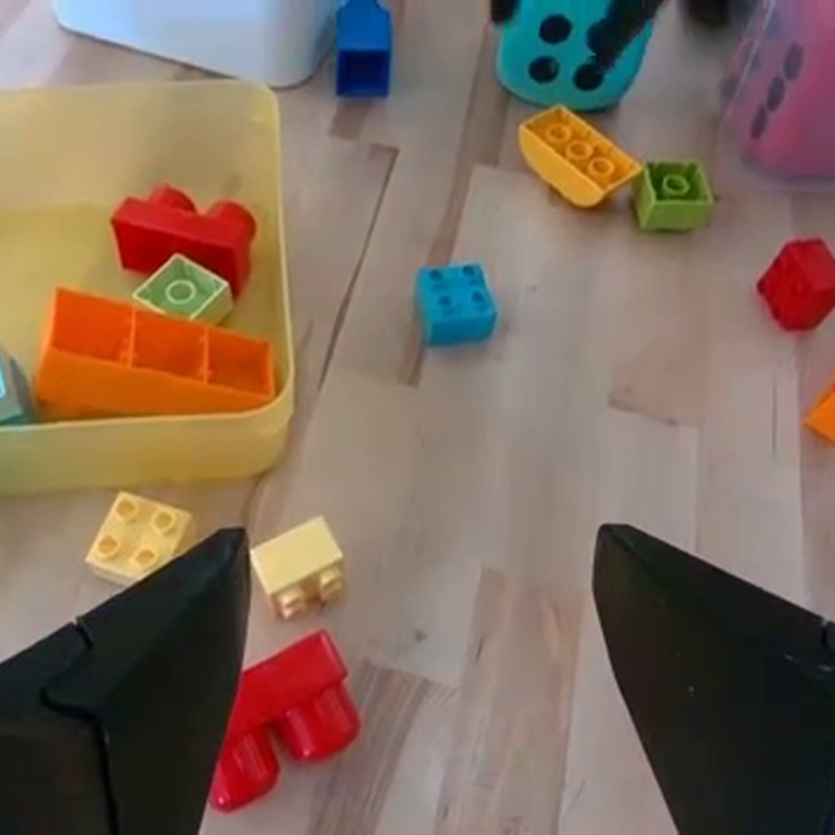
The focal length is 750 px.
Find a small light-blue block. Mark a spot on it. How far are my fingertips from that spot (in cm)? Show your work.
Where the fingertips would meet: pixel (430, 555), depth ≈ 11.0 cm
Small light-blue block: pixel (453, 302), depth ≈ 35.3 cm
Ahead = object depth − fingertip depth = 35.3 − 11.0 = 24.3 cm
Right of the fingertips ≈ 3.3 cm
Down from the fingertips ≈ -7.6 cm
Distance = √(ahead² + right² + down²) = √(24.3² + 3.3² + (-7.6)²) = 25.7 cm
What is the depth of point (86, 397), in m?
0.318
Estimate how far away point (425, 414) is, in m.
0.348
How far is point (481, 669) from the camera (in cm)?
29.4
